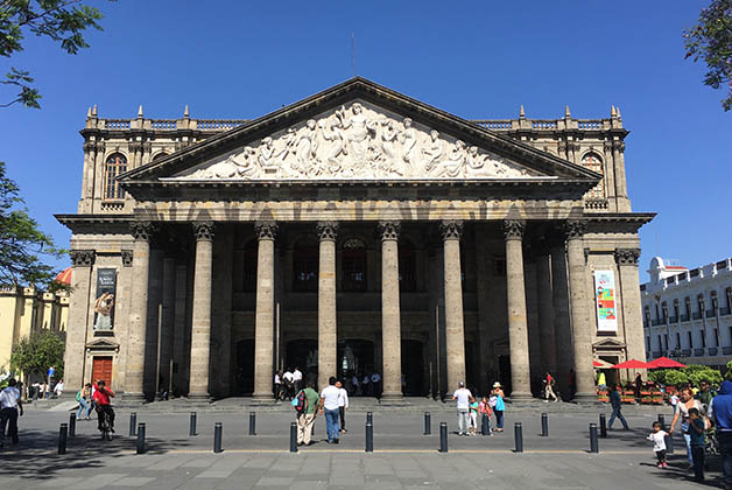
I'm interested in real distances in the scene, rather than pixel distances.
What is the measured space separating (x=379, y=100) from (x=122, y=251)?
19287 millimetres

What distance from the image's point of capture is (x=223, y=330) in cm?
3800

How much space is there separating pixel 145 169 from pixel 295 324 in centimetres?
1331

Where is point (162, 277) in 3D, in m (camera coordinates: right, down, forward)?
(-12.10, 1.91, 35.72)

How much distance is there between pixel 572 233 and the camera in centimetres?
3334

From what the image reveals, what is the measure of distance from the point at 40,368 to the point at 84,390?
108 feet

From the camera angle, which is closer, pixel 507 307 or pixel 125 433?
pixel 125 433

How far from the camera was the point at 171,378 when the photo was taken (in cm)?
3606

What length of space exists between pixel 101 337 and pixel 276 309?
11.9 metres

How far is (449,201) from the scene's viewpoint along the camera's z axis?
33.6m

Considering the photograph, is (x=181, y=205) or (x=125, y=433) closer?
(x=125, y=433)

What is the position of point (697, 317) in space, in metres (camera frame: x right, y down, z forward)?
(35.56, 7.81, 64.38)

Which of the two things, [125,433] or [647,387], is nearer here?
[125,433]

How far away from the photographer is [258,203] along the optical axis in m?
33.5

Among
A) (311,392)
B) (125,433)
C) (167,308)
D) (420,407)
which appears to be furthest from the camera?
(167,308)

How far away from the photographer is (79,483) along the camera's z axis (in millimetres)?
11508

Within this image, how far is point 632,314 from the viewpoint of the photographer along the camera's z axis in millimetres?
39219

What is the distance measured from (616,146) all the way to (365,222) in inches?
775

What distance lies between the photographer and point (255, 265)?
39.6 meters

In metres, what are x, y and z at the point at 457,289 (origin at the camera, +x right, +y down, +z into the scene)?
(4.95, 2.43, 32.50)

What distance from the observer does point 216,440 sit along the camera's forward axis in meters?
15.5

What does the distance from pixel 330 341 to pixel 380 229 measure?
671cm

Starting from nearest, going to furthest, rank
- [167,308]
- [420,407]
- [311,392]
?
[311,392] → [420,407] → [167,308]
